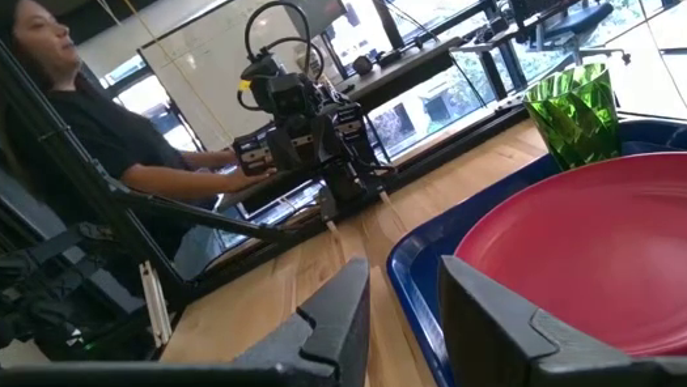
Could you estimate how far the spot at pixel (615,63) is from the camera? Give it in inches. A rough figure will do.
126 in
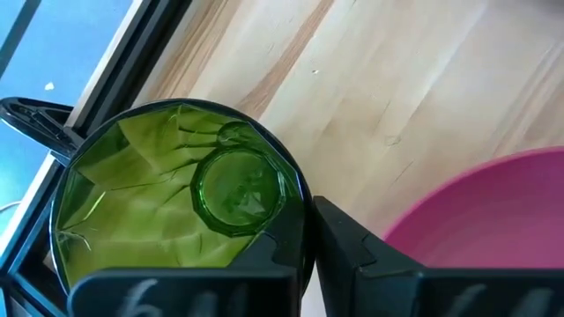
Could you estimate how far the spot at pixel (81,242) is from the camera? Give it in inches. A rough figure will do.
4 in
